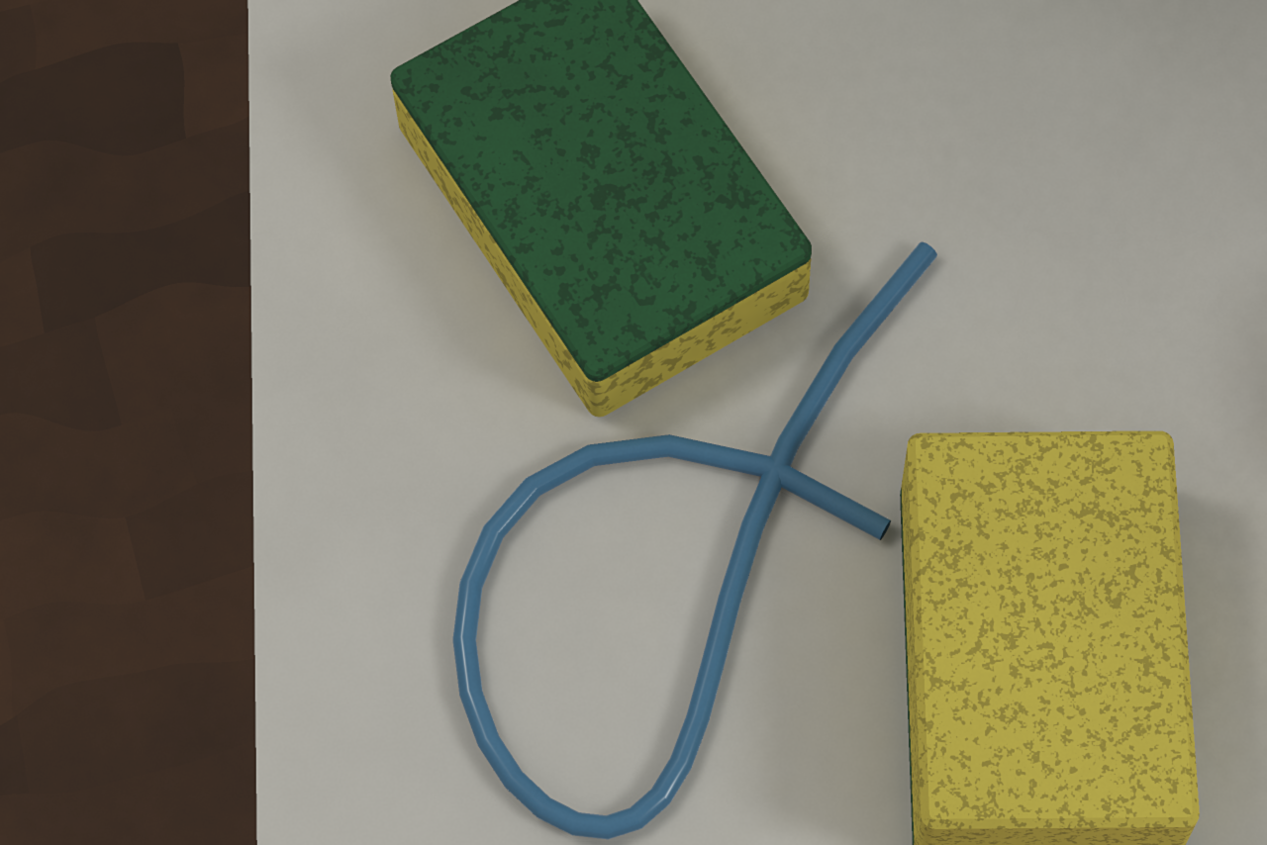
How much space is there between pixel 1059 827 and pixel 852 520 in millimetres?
111

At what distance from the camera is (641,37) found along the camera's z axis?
0.933 m

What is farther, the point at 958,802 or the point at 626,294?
the point at 626,294

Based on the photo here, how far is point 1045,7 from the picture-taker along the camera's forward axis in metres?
0.970

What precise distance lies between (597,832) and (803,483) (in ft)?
0.367

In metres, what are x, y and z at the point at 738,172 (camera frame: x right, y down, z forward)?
(0.029, -0.068, 0.916)

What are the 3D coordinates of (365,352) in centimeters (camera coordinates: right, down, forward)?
(-7.5, -1.9, 93.2)

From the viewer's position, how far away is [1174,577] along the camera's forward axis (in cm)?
86.2

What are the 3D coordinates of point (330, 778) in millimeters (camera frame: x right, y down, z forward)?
(-80, 94, 886)

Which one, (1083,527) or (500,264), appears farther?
(500,264)

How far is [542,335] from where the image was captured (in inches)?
36.39

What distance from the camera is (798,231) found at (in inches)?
35.80

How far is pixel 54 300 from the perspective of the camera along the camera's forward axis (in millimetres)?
1779

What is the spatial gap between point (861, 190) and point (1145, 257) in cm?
8.2

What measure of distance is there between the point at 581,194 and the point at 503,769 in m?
0.159

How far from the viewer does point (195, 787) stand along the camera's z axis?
167.5cm

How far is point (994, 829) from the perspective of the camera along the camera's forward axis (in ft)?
2.756

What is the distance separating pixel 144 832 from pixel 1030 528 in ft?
2.915

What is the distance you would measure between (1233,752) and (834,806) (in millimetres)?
106

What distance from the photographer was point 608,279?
0.905 metres

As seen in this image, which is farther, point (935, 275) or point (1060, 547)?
point (935, 275)
